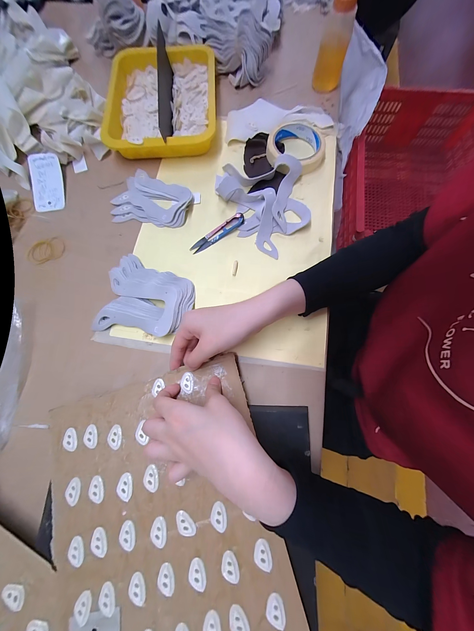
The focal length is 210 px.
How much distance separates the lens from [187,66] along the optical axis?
43.2 cm

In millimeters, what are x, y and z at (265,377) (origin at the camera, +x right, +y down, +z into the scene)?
(40, 86, 298)

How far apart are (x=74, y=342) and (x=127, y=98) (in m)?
0.471

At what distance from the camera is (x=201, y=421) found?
19.7 cm

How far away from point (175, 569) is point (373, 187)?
112.0 centimetres

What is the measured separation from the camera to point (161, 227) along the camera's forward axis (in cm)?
36.4

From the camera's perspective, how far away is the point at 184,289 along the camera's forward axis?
1.058 feet

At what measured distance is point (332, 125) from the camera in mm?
395

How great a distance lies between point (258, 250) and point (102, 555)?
41.7 cm

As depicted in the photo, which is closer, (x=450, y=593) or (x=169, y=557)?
(x=450, y=593)

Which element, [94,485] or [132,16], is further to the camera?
[132,16]

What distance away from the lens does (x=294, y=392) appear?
29.1 cm

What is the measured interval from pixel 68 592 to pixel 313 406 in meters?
0.329

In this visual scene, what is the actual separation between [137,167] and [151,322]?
0.302m

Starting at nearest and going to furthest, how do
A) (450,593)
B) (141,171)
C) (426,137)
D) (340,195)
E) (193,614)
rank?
(450,593) < (193,614) < (141,171) < (340,195) < (426,137)

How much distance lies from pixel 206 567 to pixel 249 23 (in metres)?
0.804

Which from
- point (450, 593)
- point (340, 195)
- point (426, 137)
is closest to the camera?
point (450, 593)

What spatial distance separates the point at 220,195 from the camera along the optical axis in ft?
1.205

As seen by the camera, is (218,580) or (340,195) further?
(340,195)

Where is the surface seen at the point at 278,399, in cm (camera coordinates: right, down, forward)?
(5.6, 11.4, 29.0)

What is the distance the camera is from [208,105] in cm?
39.8

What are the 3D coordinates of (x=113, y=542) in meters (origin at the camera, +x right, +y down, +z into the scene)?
(-0.133, 0.245, 0.231)

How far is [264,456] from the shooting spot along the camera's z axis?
0.178 m
